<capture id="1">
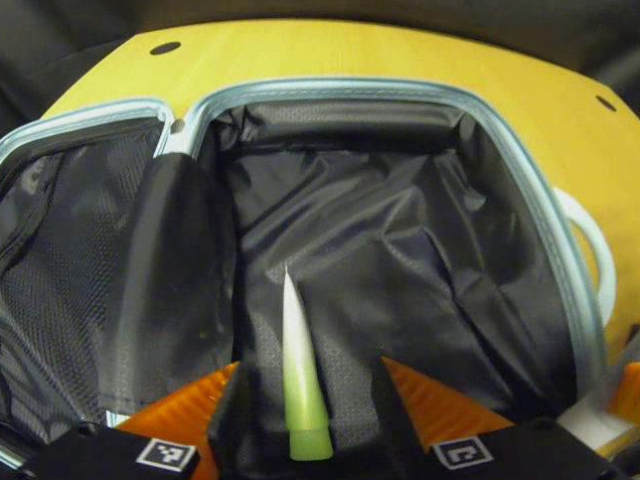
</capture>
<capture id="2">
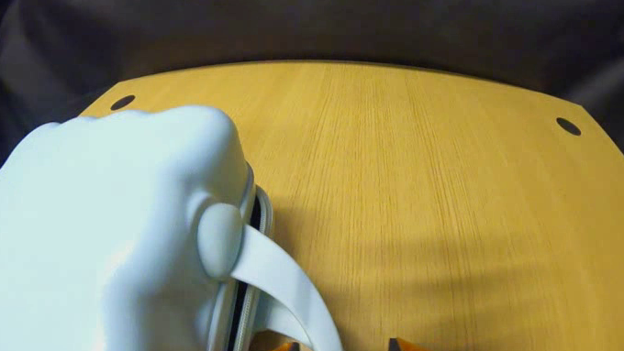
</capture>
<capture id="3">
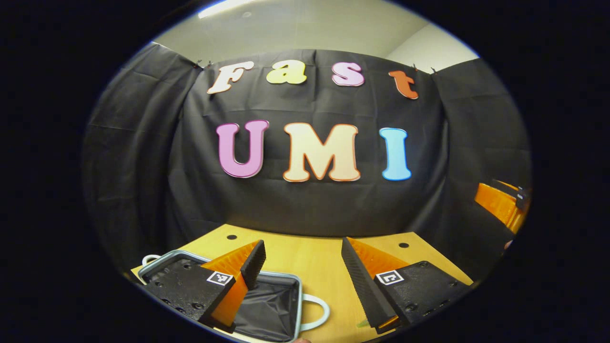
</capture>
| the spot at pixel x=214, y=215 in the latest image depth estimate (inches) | 30.0 |
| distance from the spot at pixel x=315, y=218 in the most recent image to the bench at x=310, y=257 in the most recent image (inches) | 9.0 |
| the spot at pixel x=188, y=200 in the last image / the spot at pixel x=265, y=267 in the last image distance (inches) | 28.1 |
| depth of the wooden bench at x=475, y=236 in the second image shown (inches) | 9.0 |
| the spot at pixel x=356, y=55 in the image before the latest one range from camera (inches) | 20.2 |
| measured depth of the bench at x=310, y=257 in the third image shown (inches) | 20.3 |
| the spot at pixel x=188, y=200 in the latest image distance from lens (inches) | 30.0 |
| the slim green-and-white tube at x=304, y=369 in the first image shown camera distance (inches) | 6.1 |
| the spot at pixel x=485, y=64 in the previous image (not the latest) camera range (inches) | 18.8 |
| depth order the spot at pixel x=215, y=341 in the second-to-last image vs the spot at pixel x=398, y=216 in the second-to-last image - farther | spot at pixel x=398, y=216 in the second-to-last image |
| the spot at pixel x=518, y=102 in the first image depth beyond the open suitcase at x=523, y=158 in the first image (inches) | 7.0 |
